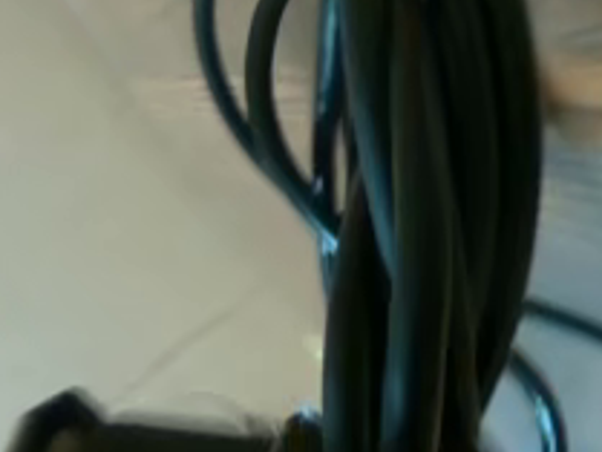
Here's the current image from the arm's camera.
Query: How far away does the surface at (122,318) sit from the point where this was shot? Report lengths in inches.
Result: 36.6 inches
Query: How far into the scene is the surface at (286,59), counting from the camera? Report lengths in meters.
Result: 0.300 meters
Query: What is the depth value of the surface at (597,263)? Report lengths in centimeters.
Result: 19.5 centimeters
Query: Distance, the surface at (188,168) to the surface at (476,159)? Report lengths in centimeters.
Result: 80.7 centimeters
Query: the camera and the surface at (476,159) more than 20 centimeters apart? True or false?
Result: false
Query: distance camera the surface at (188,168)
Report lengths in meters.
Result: 0.897 meters
